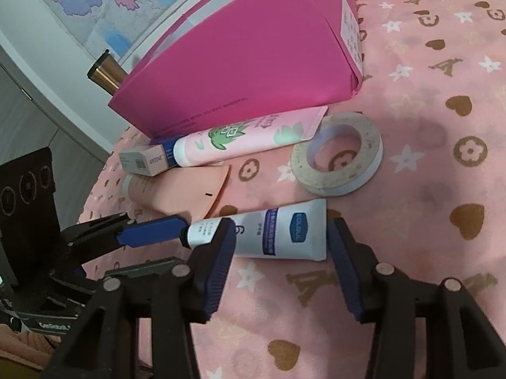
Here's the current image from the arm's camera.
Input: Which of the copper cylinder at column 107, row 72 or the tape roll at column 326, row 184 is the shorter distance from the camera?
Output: The tape roll
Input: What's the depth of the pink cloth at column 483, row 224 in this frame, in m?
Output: 0.08 m
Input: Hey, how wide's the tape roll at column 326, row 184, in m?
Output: 0.06 m
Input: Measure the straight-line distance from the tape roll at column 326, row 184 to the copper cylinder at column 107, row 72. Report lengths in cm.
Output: 59 cm
